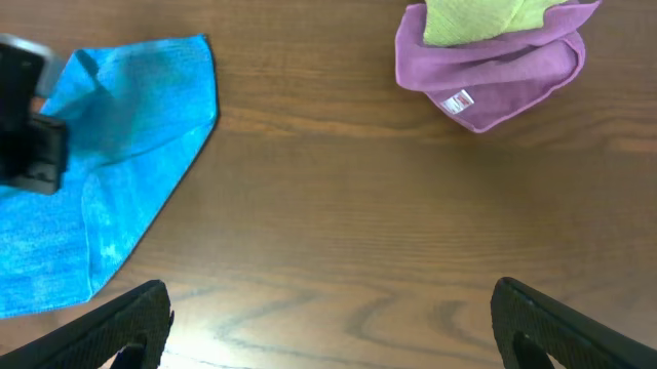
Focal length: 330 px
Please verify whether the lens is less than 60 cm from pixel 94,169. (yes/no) yes
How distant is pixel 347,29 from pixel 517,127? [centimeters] ~24.5 cm
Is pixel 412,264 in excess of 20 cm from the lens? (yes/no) yes
